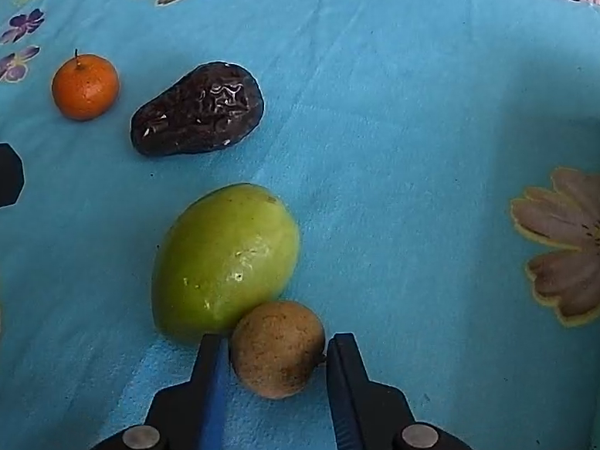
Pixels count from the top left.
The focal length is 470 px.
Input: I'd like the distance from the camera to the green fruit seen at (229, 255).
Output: Estimated at 12.5 centimetres.
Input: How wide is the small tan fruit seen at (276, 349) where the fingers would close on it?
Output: Maybe 2.3 centimetres.
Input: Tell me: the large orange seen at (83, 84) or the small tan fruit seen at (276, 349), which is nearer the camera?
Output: Pretty sure it's the small tan fruit.
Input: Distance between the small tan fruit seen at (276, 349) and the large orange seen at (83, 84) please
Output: About 16.7 centimetres.
